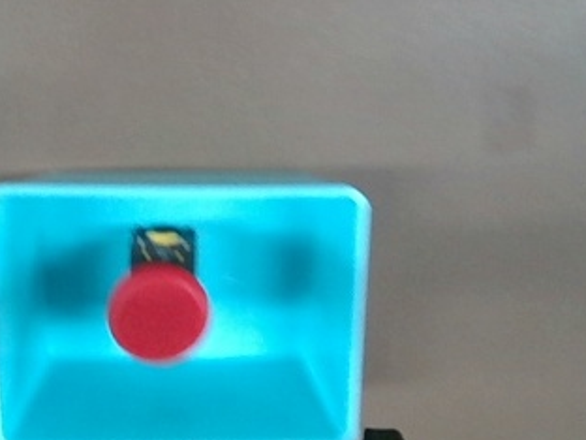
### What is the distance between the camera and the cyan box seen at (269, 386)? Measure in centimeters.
34.3 centimeters or so.

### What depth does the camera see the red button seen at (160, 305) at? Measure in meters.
About 0.268 meters.

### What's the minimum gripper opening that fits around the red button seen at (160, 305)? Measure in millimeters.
About 37 millimeters across.

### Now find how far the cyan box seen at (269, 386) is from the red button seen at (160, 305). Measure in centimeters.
Roughly 10.3 centimeters in a straight line.

